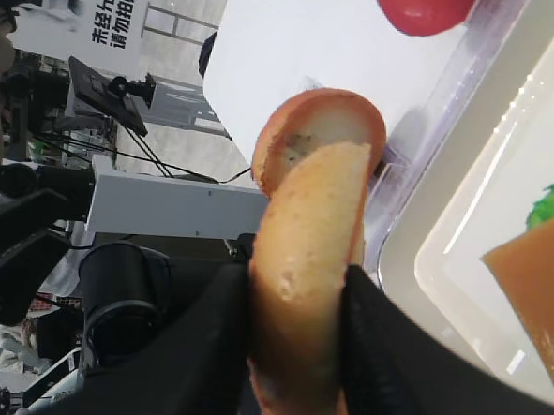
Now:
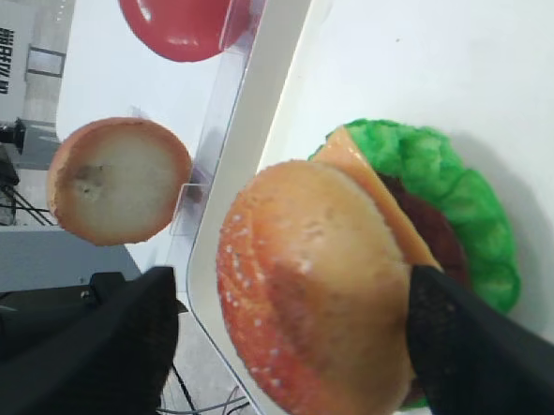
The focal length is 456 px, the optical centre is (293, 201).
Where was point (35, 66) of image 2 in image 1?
[151, 24]
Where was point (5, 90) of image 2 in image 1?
[123, 44]
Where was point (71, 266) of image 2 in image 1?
[188, 220]
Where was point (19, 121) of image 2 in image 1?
[149, 76]
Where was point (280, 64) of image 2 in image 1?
[531, 45]
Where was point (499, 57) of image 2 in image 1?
out of view
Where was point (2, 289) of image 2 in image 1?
[128, 232]
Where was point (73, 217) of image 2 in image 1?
[275, 183]
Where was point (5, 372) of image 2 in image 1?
on the gripper
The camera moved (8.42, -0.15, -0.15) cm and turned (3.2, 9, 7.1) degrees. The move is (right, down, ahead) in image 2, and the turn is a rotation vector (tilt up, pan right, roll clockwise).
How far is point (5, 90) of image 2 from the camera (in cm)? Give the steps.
In image 1: (123, 44)
Lens distortion: small
Corrected for the turn = (123, 44) rotated by (-3.2, -9, -7.1) degrees = (21, 89)
Parallax in x = 21 - 5 = 16 px
Pixels from centre = 21 - 293 = -272 px
Depth = (focal length × move right - pixels from centre × move ahead) / parallax = (456 × 8.42 - (-272) × (-0.15)) / 16 = (3839.52 - 40.8) / 16 = 3798.72 / 16 = 237.4 cm
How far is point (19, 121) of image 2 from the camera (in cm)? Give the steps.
In image 1: (149, 76)
Lens distortion: small
Corrected for the turn = (149, 76) rotated by (-3.2, -9, -7.1) degrees = (54, 120)
Parallax in x = 54 - 19 = 35 px
Pixels from centre = 54 - 293 = -239 px
Depth = (focal length × move right - pixels from centre × move ahead) / parallax = (456 × 8.42 - (-239) × (-0.15)) / 35 = (3839.52 - 35.85) / 35 = 3803.67 / 35 = 108.7 cm
